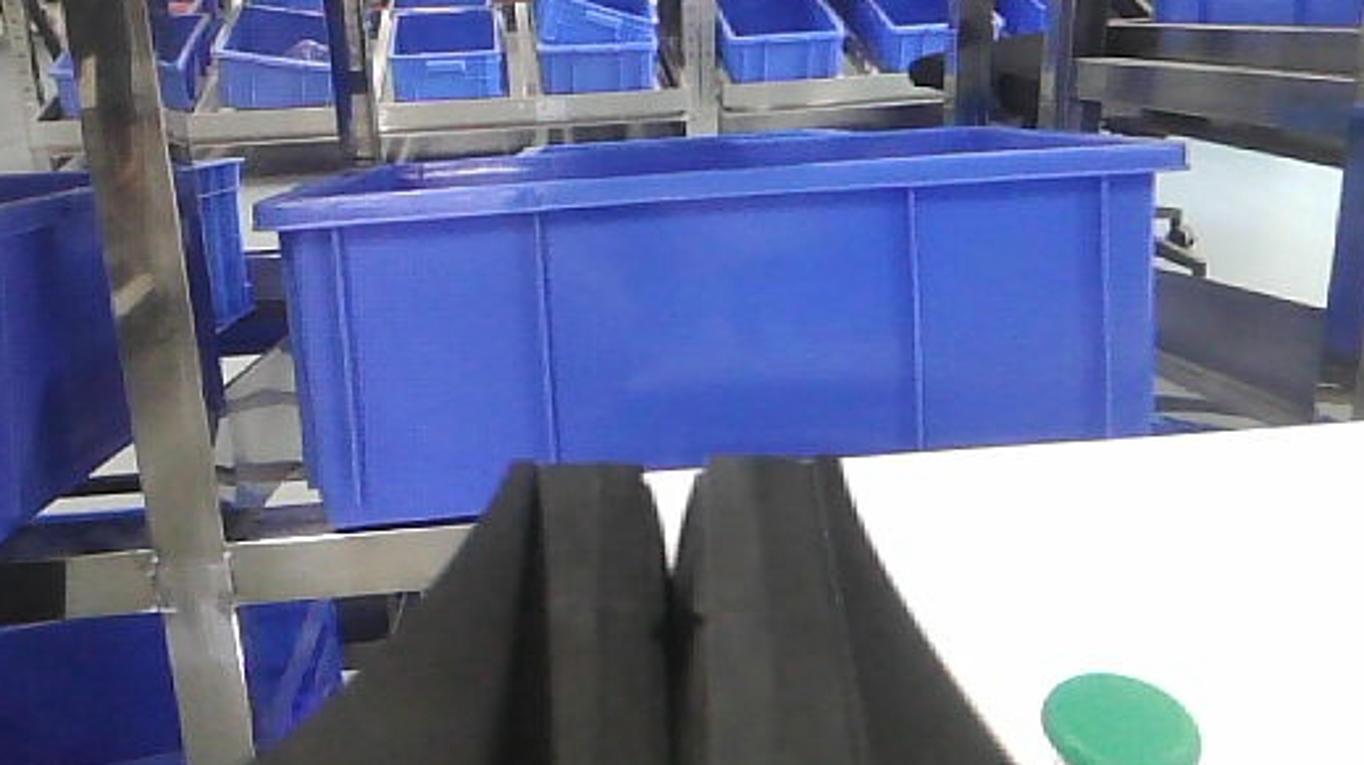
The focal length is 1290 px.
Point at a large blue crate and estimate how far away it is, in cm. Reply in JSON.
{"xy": [716, 306], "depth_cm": 65.3}
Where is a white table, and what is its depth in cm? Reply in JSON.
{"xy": [1281, 595], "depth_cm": 48.7}
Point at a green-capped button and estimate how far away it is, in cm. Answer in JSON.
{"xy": [1120, 753], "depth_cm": 30.5}
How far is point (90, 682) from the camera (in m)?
1.08
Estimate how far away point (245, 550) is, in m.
0.65
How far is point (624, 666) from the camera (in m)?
0.09
